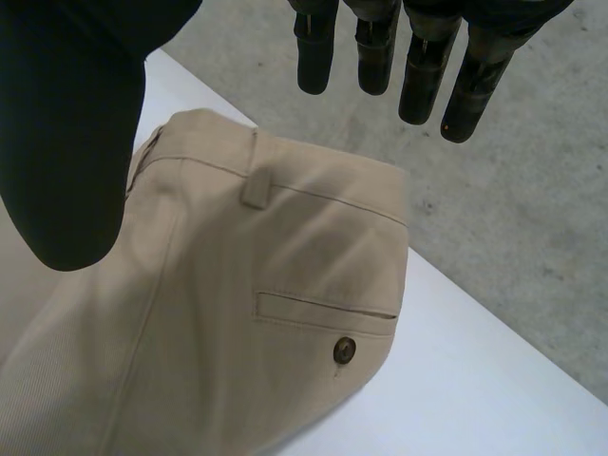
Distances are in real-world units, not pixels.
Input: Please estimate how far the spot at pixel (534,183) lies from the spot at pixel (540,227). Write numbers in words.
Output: Sixty-seven millimetres.
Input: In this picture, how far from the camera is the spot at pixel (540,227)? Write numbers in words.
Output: Five hundred sixty-one millimetres.
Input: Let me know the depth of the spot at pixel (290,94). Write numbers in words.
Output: Seven hundred thirteen millimetres.
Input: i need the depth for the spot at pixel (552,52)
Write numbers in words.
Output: Five hundred eighteen millimetres.
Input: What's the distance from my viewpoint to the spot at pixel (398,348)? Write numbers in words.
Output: Four hundred fifty-three millimetres.
